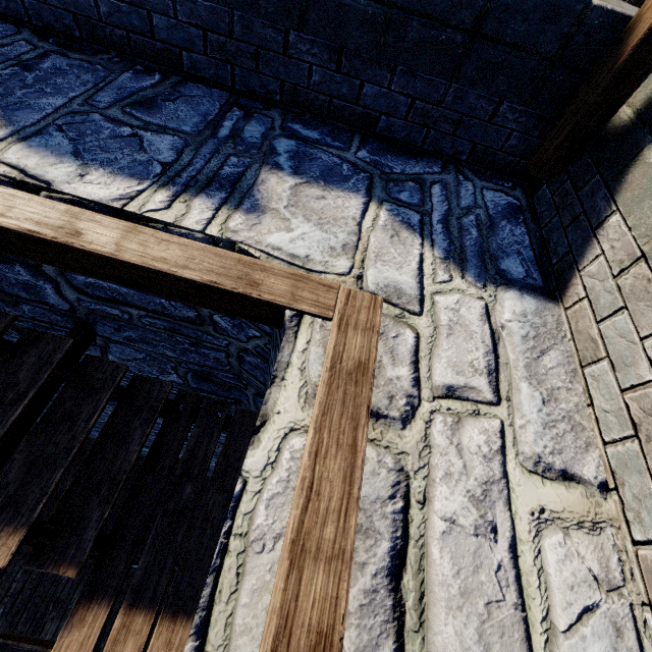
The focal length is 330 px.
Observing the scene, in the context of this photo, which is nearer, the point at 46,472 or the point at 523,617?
the point at 523,617

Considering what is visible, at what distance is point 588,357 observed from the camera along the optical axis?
5.39 ft

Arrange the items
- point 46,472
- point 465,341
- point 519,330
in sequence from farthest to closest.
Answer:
point 46,472, point 519,330, point 465,341

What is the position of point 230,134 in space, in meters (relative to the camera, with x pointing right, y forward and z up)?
(-0.64, 2.19, 1.28)

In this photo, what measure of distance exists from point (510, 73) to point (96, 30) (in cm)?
286

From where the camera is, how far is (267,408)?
4.13 feet

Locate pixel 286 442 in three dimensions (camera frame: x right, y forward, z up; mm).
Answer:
(-145, 1205, -431)

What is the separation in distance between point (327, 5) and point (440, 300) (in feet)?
6.29

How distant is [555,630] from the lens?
106 cm

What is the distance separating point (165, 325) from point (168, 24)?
2.08m

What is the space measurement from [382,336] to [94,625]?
265 cm

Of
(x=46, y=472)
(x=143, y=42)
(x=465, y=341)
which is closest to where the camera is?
(x=465, y=341)

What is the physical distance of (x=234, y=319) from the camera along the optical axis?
230cm

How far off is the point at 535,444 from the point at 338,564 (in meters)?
0.98

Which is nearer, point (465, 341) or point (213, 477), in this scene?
point (465, 341)

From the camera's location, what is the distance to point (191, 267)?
4.92 ft

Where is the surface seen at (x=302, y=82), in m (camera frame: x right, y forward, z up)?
(-0.17, 2.33, 1.75)

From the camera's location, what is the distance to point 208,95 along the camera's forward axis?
241 cm

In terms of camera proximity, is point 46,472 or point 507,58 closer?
point 507,58

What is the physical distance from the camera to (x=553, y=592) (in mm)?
1119

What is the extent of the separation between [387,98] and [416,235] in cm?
111

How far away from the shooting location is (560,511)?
1273mm

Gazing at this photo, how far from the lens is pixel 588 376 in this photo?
1612 millimetres
